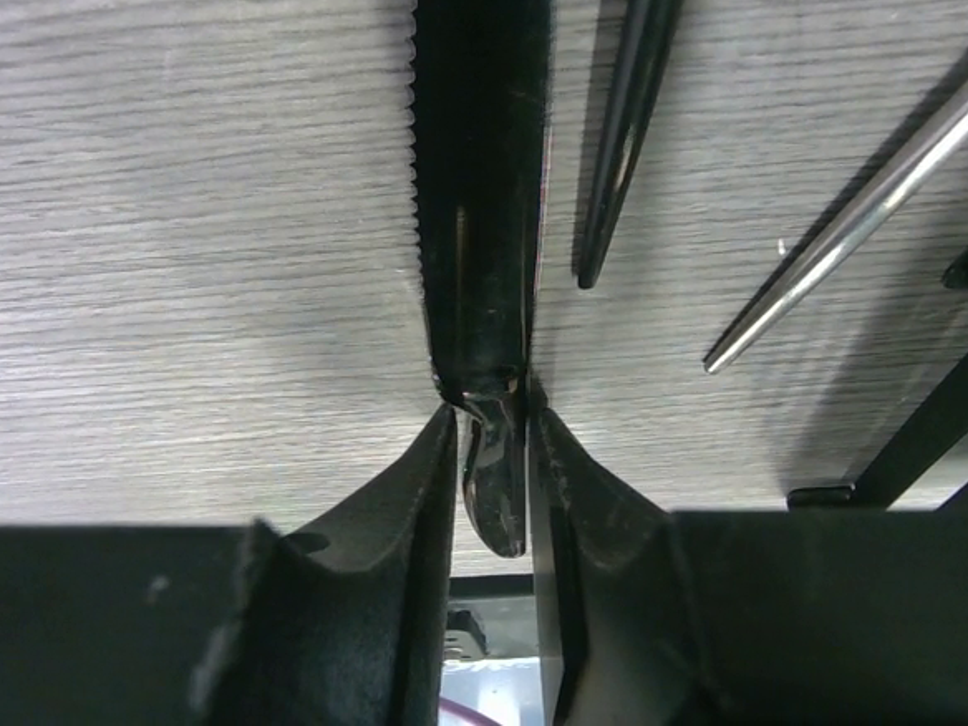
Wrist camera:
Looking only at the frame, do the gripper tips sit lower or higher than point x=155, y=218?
Lower.
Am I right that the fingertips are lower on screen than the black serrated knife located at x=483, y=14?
Yes.
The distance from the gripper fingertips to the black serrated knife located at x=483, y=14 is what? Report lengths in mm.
About 93 mm.
